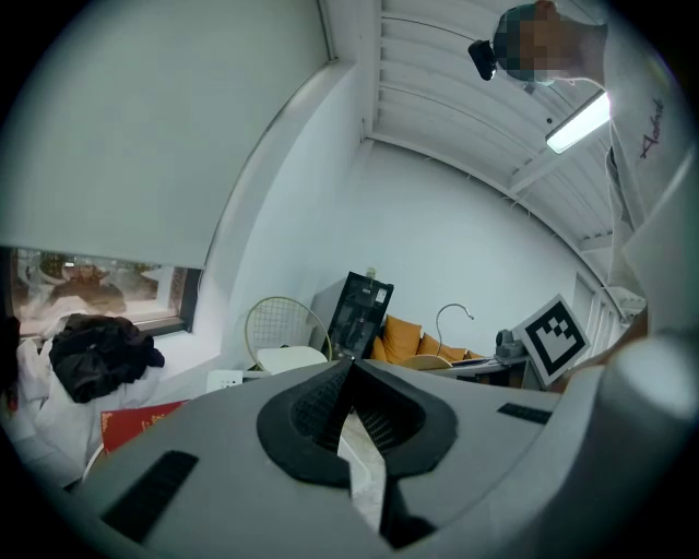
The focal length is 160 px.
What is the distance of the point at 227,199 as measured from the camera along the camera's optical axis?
0.682 meters

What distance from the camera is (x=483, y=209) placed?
1609mm

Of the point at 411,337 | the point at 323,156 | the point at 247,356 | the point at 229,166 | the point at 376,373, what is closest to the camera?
the point at 376,373

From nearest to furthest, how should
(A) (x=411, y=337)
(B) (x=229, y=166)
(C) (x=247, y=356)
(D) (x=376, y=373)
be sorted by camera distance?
(D) (x=376, y=373) < (B) (x=229, y=166) < (C) (x=247, y=356) < (A) (x=411, y=337)

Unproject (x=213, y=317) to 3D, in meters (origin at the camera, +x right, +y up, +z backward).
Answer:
(-0.706, -0.201, -0.696)

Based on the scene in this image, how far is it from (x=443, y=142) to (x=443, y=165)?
0.283m

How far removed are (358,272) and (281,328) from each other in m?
0.911

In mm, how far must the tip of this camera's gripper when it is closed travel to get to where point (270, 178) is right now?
907

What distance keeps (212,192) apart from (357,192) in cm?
144.4

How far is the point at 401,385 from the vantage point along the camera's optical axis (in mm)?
69

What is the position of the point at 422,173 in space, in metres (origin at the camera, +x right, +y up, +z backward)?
(0.845, 1.247, -1.667)

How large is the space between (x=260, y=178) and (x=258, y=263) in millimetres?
450

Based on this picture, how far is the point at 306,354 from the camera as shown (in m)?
0.950

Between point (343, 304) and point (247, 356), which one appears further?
point (343, 304)

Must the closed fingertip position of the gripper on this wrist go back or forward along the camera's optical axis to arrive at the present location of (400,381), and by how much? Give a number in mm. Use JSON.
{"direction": "back", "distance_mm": 37}

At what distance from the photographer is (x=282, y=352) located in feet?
2.924

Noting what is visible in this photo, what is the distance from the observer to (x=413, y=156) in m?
1.683

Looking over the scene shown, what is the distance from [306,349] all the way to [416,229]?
1.543m

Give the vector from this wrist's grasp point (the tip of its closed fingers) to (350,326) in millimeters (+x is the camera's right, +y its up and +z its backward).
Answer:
(-12, -341, -1188)

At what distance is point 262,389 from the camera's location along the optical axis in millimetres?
64

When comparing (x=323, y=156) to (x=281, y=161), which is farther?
(x=323, y=156)

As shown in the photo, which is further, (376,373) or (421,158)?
(421,158)

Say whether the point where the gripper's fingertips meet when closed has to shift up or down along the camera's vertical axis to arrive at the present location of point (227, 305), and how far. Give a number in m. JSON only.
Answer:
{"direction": "down", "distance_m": 0.078}

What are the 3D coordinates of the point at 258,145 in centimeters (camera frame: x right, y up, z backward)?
(-51.5, 74.3, -70.3)

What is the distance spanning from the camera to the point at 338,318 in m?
1.291

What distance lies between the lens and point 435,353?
1404 mm

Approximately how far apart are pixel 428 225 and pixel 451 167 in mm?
918
